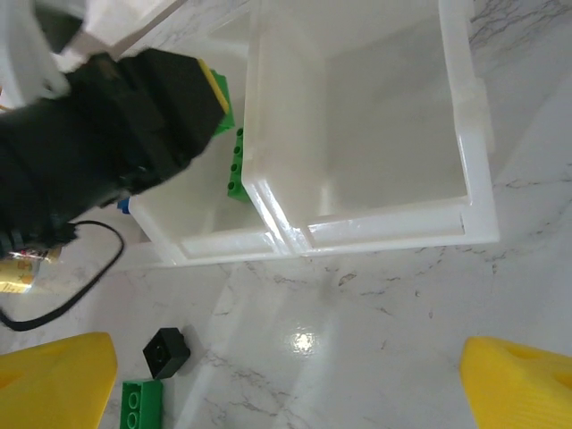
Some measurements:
Suppose you stand behind the camera facing the same way. Which shoulder, right or left, is the green lego located at (141, 398) farther from?
right
If the gripper slid straight sideways into the black cube located at (165, 352), which side of the black cube located at (165, 352), as the camera sees it, would take the hit, right or left?
right
